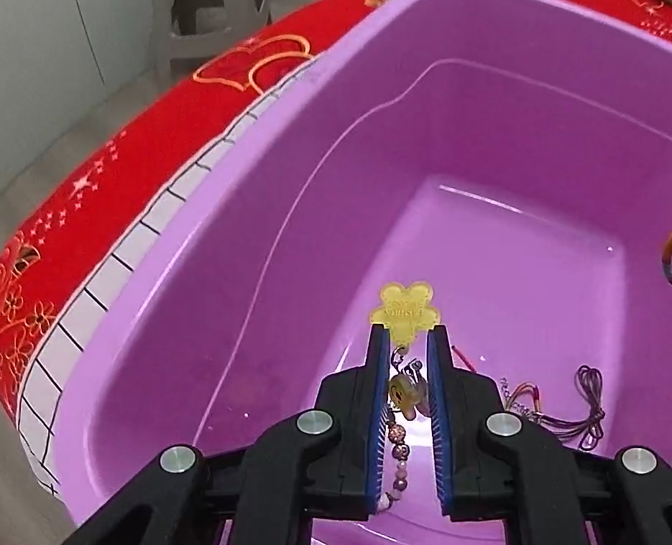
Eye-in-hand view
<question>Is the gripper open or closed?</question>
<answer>Partly open</answer>
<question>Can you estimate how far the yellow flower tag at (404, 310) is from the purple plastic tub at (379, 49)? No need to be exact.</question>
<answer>About 6 inches</answer>
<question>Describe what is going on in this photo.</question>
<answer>A black gripper reaches into a purple plastic tub holding a few small things, including a yellow flower-shaped tag, a string of beads and a bundle of dark cord. The tub sits on a red patterned cloth and a white cloth with black grid lines. Part of a grey stool or chair can be seen in the background.</answer>
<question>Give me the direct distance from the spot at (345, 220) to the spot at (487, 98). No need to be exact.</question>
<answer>About 6 inches</answer>
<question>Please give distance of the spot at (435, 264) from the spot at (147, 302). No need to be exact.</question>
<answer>About 10 inches</answer>
